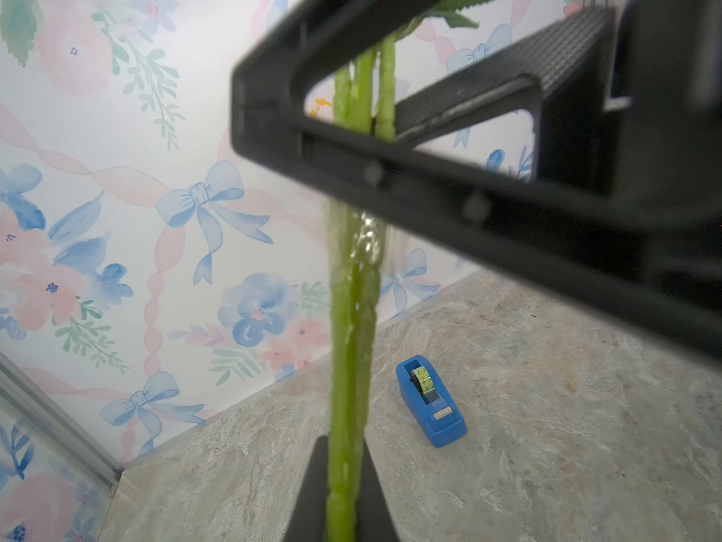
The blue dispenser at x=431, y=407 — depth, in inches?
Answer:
Around 16.9 in.
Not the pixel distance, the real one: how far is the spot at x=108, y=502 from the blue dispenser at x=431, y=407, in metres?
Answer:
Roughly 0.587 m.
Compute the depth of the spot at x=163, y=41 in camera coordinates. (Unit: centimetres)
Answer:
Somewhere near 40.9 cm.
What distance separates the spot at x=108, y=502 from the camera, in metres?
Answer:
The camera is 0.499 m from the spot at x=108, y=502.
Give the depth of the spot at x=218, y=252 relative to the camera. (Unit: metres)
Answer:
Depth: 0.518 m.
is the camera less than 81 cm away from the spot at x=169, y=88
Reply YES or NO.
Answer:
YES.
